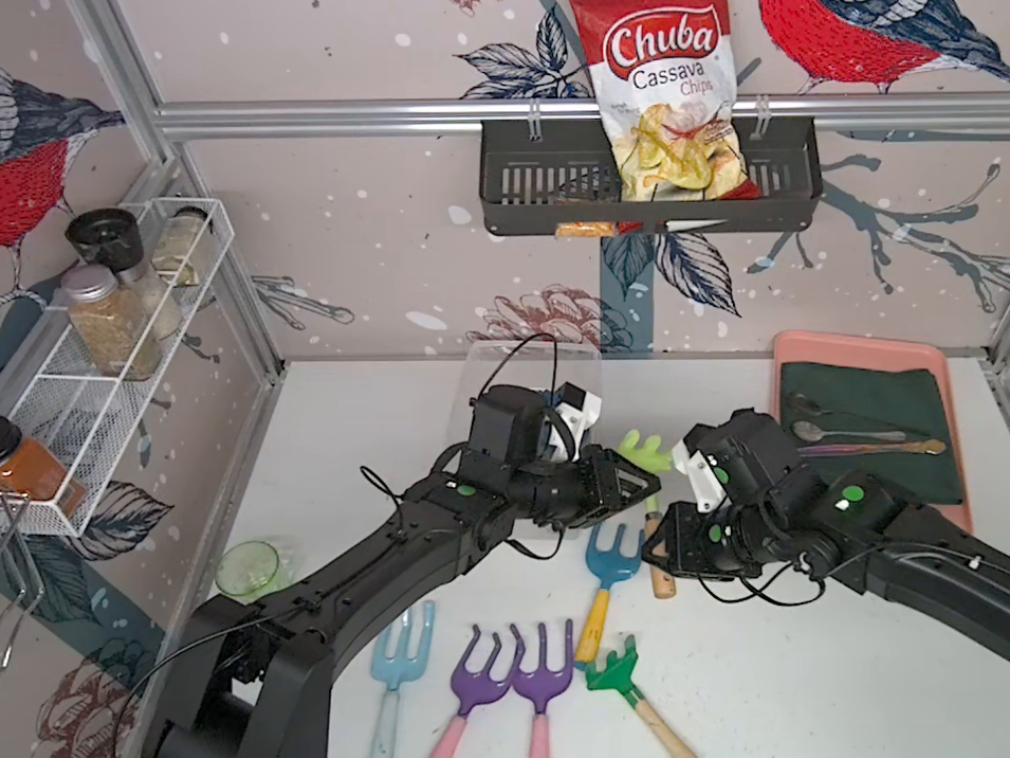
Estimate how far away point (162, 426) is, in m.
0.998
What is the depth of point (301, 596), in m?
0.503
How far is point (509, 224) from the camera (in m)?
0.929
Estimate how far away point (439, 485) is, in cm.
66.3
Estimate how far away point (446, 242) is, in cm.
112.4
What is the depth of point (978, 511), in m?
1.039
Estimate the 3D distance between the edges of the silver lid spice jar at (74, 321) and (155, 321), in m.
0.068
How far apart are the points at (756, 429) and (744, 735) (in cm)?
42.9
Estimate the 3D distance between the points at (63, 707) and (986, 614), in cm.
89.3
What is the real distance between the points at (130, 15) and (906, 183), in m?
0.993
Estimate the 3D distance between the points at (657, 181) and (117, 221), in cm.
56.2
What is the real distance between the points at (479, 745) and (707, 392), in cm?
61.9
